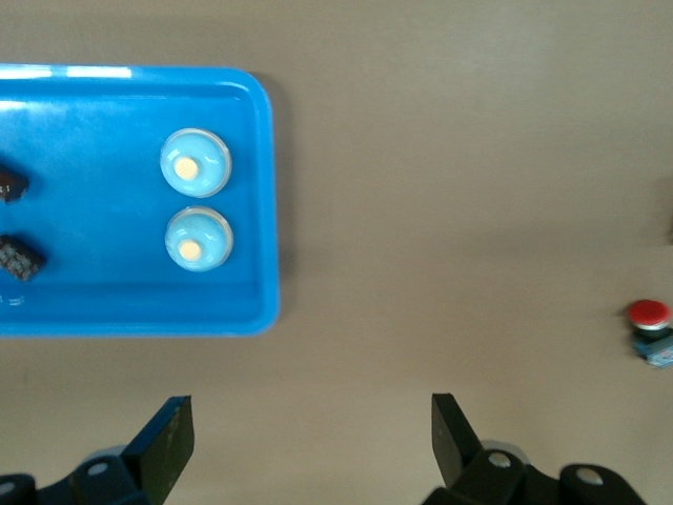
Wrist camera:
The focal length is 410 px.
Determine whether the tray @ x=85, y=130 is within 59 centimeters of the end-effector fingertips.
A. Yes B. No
A
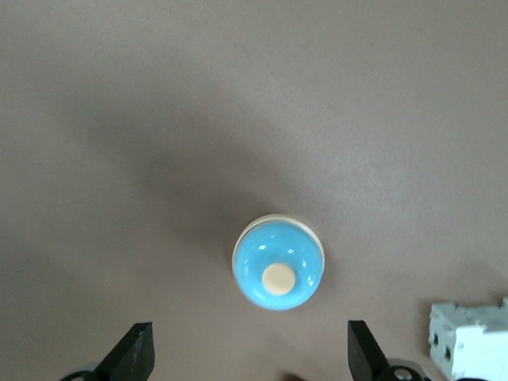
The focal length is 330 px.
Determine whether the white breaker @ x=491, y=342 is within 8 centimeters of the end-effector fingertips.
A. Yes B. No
B
